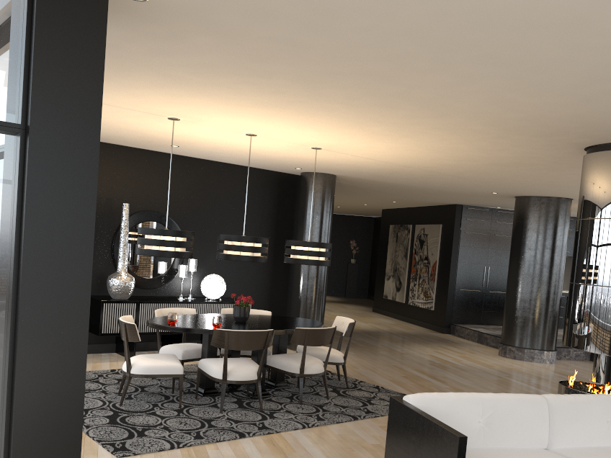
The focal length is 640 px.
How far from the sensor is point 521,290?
10642 mm

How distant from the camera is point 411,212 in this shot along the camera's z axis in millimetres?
15311

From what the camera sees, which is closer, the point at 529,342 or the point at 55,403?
the point at 55,403

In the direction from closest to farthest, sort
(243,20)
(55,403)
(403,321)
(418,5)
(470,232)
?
1. (55,403)
2. (418,5)
3. (243,20)
4. (470,232)
5. (403,321)

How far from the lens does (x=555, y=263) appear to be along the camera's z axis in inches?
413

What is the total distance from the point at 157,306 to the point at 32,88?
566 cm

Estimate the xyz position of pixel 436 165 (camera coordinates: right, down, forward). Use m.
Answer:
(1.61, -0.77, 7.93)

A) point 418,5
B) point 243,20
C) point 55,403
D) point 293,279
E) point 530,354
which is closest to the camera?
point 55,403

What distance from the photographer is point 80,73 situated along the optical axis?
9.17 ft

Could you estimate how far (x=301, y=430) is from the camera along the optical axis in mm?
5480

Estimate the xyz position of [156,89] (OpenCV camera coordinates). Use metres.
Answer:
(-1.15, -1.07, 4.99)

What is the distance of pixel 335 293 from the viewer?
21164 millimetres

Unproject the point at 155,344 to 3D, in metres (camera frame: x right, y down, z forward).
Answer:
(-2.08, 1.60, 8.68)

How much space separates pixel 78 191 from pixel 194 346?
4255 mm

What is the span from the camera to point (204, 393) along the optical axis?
634 centimetres

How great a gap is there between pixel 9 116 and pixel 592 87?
3299 mm

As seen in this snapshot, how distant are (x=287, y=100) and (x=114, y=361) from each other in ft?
14.5

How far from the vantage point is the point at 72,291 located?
9.14ft

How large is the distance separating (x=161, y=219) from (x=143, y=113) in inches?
114

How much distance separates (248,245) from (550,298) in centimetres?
615

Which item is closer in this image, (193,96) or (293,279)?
(193,96)

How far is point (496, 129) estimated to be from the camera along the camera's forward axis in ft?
18.1

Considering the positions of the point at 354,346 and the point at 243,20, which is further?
the point at 354,346
